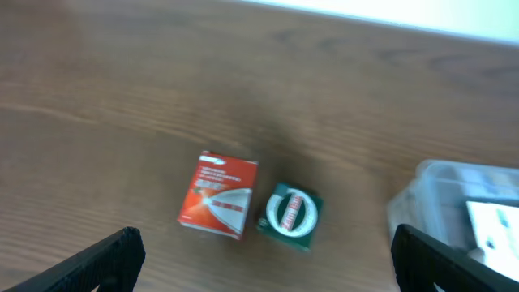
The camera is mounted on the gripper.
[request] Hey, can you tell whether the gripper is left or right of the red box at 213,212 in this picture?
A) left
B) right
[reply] B
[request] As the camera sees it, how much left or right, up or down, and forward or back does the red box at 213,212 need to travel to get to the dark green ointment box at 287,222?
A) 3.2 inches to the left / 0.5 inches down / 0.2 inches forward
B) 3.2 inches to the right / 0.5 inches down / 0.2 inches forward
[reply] B
